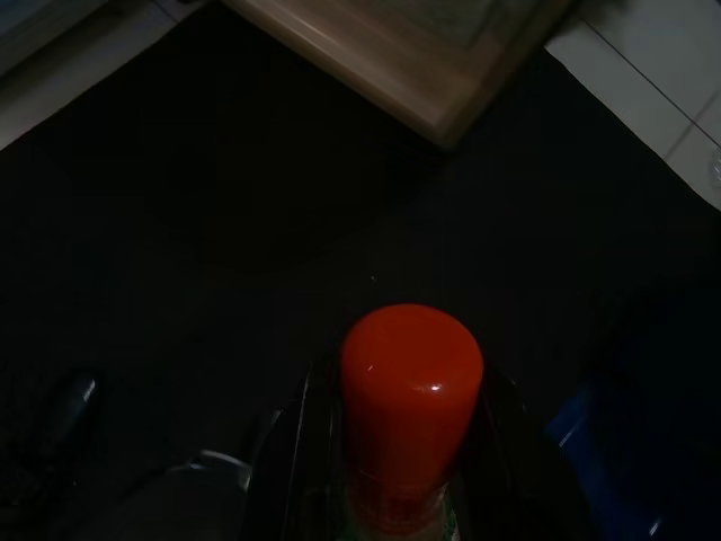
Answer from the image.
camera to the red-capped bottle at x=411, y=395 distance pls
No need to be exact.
approximately 69 mm
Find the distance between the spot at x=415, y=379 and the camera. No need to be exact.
approximately 70 mm
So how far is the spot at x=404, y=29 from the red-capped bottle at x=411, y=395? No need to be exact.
approximately 451 mm
